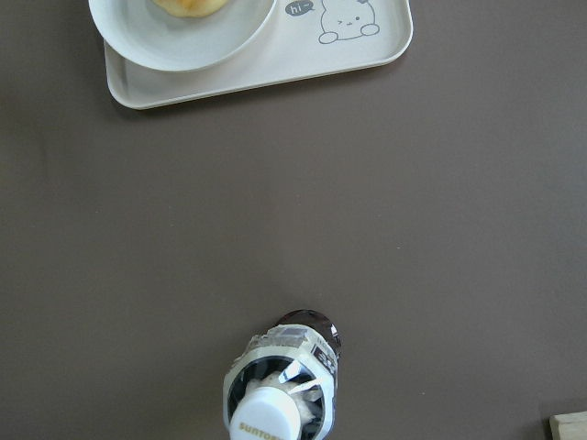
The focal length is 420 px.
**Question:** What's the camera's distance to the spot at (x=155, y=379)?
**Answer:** 40.6 cm

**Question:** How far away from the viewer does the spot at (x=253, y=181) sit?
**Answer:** 41.5 cm

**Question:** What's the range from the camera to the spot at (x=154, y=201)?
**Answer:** 42.5 cm

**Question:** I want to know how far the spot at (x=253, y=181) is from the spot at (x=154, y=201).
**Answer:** 10.2 cm

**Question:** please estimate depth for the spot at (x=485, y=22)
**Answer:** 40.6 cm

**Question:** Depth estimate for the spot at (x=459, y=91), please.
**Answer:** 40.2 cm

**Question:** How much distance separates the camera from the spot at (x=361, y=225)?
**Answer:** 39.9 cm

